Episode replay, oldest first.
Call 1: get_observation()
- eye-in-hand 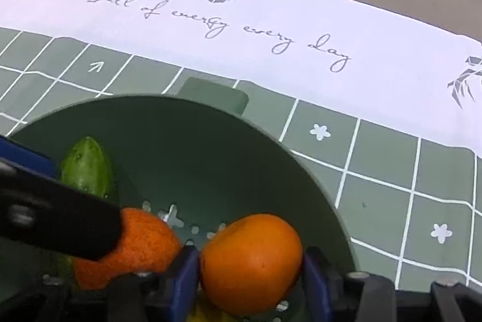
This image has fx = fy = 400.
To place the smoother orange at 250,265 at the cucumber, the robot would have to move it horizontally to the left in the image.
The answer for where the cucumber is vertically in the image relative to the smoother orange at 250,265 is up.
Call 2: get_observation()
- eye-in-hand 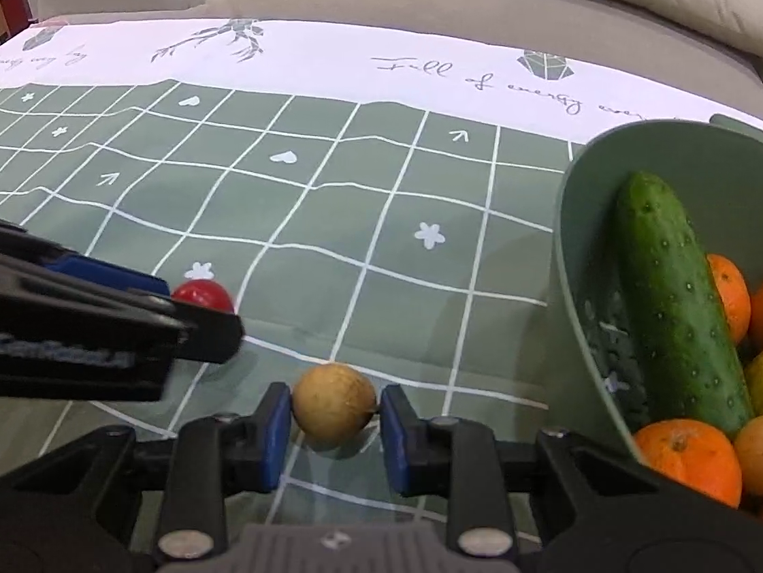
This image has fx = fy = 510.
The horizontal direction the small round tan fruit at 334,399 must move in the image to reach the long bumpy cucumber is right.
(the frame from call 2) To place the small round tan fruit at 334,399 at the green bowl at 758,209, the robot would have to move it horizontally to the right in the image.
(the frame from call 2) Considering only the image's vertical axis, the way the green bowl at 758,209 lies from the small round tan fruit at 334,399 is up.
